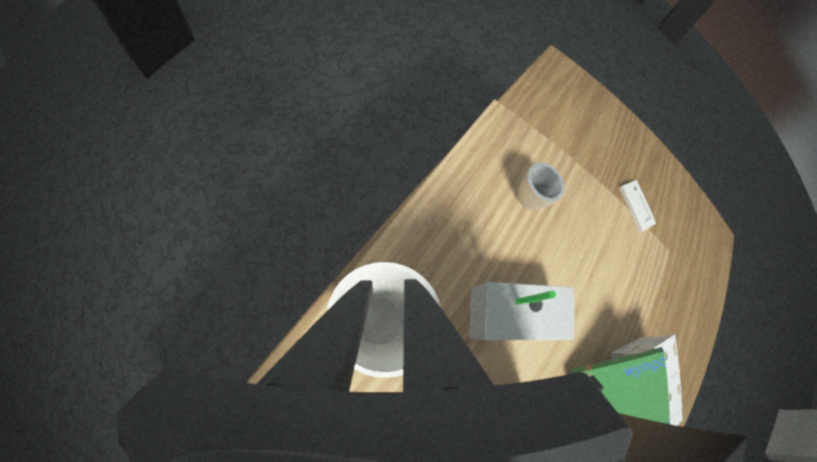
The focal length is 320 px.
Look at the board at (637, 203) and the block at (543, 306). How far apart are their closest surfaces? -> 18.7 centimetres
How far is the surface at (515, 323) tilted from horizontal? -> 0 deg
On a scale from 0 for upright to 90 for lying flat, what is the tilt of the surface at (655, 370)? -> 46 deg
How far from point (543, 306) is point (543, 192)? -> 14.4 centimetres
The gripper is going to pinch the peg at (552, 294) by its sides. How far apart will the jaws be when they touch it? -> 0.6 centimetres
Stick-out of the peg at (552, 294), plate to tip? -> 6.0 centimetres
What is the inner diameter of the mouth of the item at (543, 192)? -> 3.9 centimetres
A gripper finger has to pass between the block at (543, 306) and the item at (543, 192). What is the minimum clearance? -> 8.9 centimetres
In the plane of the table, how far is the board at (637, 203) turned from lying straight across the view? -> 69 deg
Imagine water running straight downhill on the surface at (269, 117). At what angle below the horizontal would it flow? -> 0 deg
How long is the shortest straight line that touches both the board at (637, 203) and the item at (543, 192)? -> 14.2 centimetres
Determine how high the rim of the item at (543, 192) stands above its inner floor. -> 4.0 centimetres
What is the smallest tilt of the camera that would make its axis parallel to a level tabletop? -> 72 deg
